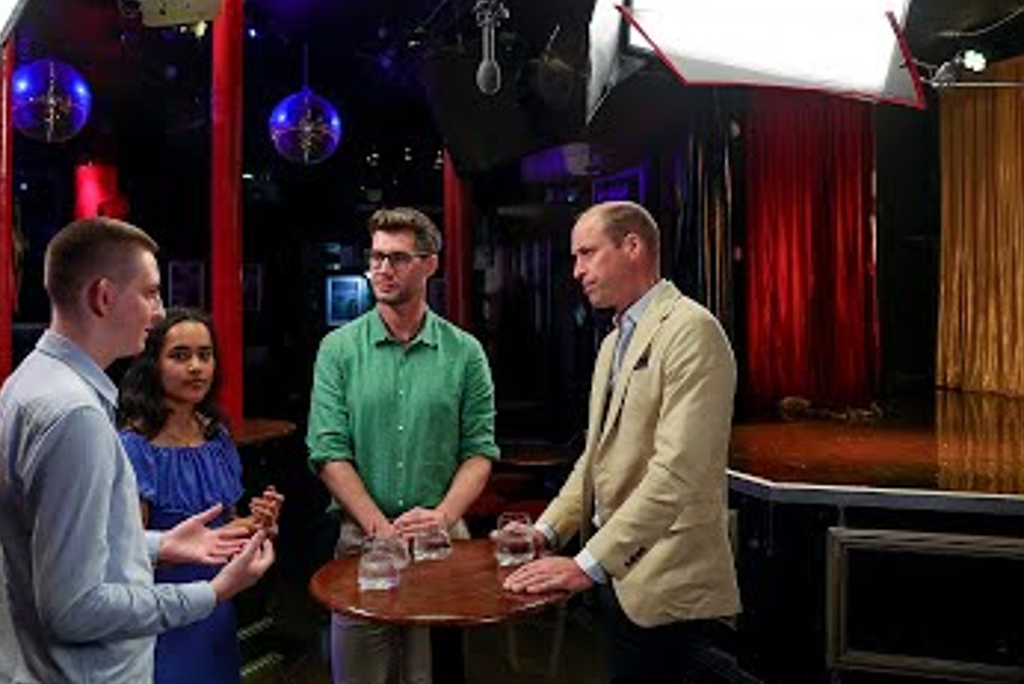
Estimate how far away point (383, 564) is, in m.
2.219
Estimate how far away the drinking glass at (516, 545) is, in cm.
239.6
